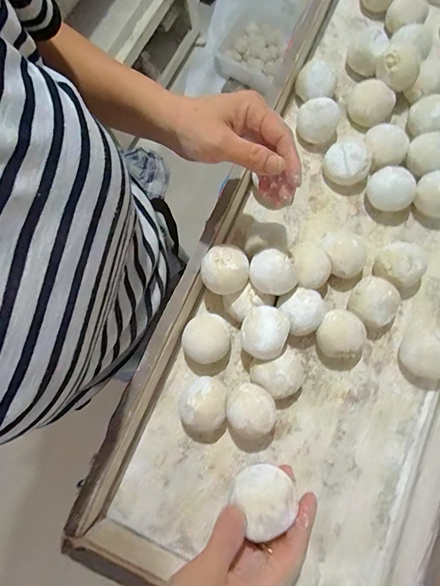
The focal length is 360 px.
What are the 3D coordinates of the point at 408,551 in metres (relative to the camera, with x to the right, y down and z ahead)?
(0.191, 0.262, 0.374)

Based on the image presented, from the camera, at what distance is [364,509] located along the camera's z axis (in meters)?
0.39

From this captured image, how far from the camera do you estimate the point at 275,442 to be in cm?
40.9

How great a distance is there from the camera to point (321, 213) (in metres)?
0.46

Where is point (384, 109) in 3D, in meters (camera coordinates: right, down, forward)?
(0.218, -0.243, 0.459)

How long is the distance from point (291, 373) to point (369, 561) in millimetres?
203

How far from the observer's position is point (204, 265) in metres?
0.38

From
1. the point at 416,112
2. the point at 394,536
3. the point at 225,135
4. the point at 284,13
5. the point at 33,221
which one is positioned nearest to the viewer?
the point at 33,221

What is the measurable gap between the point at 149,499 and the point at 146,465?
34mm

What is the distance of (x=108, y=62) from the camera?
32.9 cm

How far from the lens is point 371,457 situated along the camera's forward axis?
402 mm

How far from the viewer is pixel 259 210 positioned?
45.7 cm

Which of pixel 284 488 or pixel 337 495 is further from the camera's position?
pixel 337 495

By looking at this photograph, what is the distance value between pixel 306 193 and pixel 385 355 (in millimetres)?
221

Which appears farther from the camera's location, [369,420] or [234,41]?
[234,41]

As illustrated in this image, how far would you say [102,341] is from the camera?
1.008 feet

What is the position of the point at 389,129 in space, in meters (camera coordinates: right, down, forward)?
(0.218, -0.210, 0.446)

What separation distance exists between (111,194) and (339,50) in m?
0.44

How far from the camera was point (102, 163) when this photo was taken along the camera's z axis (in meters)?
0.25

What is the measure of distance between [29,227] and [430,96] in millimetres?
484

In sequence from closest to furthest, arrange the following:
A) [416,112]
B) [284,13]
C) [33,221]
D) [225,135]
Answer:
[33,221], [225,135], [416,112], [284,13]

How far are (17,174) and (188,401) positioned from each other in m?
0.26
